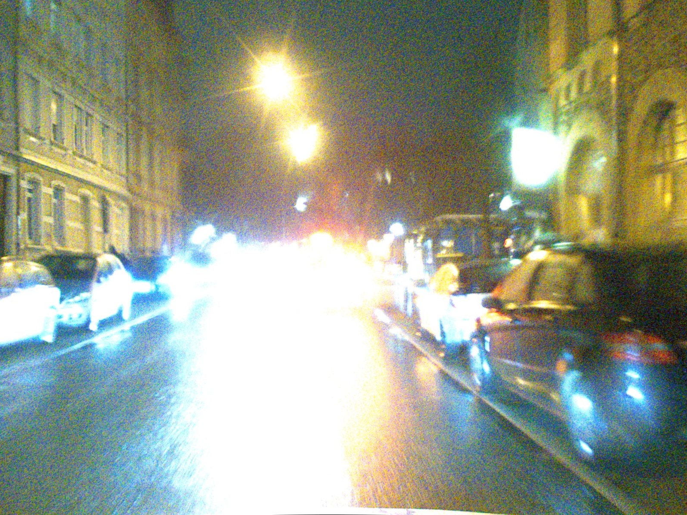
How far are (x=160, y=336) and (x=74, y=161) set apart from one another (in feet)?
52.8

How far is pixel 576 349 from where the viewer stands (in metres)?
4.72

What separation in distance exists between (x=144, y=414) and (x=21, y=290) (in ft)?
16.4

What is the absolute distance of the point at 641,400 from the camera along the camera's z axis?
464 cm

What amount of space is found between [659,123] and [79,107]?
22348mm

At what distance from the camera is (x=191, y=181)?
173 ft

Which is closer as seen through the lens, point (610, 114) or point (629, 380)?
point (629, 380)

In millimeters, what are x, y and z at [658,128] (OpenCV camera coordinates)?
(5564, -2171, 12380)

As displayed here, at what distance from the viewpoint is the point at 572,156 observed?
621 inches

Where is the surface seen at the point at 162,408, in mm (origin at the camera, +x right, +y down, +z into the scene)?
(-1803, 1437, 6870)

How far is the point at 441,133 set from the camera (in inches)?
1286

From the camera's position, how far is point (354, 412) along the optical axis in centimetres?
695

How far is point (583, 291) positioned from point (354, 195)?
57628 mm

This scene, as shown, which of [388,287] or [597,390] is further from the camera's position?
[388,287]

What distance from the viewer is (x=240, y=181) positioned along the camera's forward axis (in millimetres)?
61730

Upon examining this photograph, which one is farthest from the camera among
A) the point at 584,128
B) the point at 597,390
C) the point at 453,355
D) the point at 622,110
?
the point at 584,128

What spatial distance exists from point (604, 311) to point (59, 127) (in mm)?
24841

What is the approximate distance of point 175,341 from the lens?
11996 millimetres

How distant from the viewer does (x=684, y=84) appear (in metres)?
10.9

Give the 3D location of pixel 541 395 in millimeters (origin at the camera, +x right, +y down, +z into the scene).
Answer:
(1843, 1223, 6508)

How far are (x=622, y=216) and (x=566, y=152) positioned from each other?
3.23m

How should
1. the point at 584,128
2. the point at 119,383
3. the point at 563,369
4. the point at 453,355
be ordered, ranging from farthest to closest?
the point at 584,128
the point at 453,355
the point at 119,383
the point at 563,369
